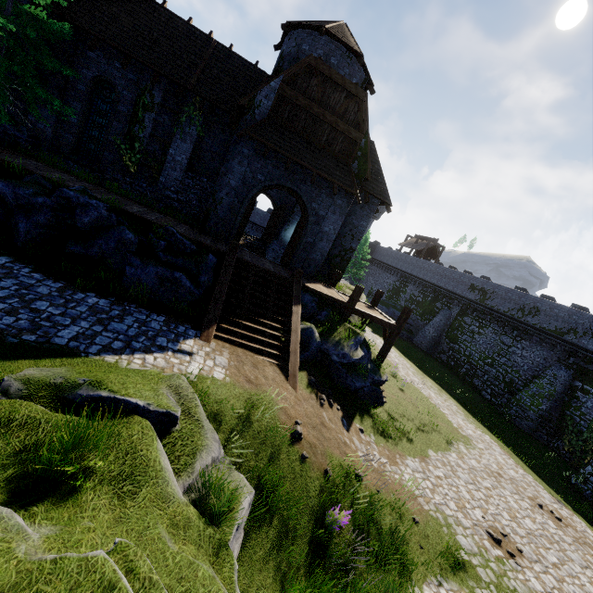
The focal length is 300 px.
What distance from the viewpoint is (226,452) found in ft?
20.5

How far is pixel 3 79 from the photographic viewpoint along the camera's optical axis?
442 inches

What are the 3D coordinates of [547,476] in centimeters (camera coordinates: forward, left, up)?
(1694, -1432, -1029)

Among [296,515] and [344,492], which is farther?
[344,492]

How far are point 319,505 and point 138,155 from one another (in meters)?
16.8

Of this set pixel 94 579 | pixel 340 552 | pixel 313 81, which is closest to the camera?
pixel 94 579

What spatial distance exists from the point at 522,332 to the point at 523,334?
0.71 ft

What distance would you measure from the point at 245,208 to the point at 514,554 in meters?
16.0

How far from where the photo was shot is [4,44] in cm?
1110

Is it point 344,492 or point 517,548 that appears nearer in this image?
point 344,492

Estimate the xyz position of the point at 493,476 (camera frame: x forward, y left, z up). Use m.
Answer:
(13.45, -8.93, -8.18)

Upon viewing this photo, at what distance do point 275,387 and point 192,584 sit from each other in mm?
5487

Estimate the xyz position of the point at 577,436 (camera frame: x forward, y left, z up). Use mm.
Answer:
(21219, -20125, -10046)

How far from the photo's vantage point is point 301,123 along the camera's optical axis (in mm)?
13656

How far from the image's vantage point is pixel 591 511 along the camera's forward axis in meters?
14.6

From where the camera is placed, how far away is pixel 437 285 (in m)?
38.3

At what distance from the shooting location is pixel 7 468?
11.2ft

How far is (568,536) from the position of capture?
11.6m

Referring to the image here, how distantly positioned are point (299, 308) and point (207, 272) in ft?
12.4

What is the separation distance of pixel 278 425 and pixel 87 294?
254 inches

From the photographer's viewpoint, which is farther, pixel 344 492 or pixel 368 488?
pixel 368 488

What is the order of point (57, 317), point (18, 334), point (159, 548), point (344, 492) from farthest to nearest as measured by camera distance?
point (344, 492) > point (57, 317) > point (18, 334) > point (159, 548)

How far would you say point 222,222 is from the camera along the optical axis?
14.2m
